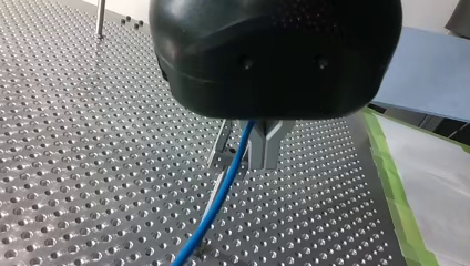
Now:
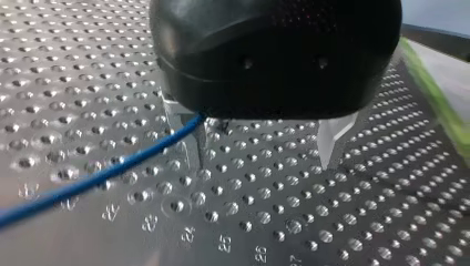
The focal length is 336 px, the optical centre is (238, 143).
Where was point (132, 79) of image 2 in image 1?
[130, 210]
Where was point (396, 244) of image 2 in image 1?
out of view
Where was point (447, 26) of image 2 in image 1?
[418, 103]
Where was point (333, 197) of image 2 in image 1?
out of view
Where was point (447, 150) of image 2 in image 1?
[391, 252]
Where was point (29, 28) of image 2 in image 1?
[53, 167]
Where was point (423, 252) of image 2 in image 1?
out of view
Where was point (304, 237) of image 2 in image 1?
out of view
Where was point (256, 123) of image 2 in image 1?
[227, 244]
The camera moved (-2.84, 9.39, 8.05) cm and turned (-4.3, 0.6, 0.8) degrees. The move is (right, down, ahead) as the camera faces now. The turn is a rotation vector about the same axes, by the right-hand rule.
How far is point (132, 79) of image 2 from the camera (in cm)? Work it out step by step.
Match in image 1: (130, 210)
Lens distortion: small
Without the rotation = (130, 210) rotated by (4.3, -0.6, -0.8) degrees = (128, 186)
Disparity in y = 186 - 79 = 107 px
Pixels from centre = 186 - 143 = 43 px
Depth = (focal length · move down - pixels from centre · move ahead) / disparity = (336 · 9.39 - 43 · 8.05) / 107 = (3155.04 - 346.15) / 107 = 2808.89 / 107 = 26.3 cm
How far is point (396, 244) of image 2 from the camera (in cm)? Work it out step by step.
Match in image 1: out of view, so can't triangulate
Estimated depth ≈ 21.9 cm
